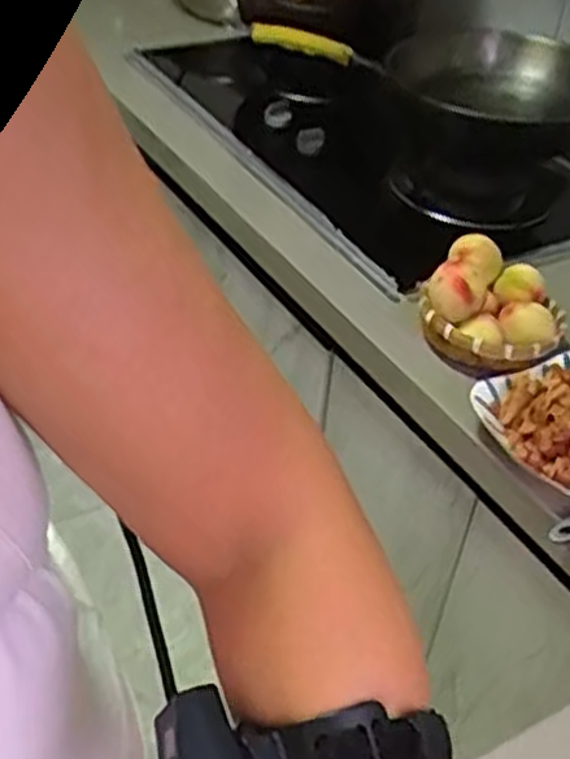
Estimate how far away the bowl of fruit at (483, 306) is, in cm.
98.2
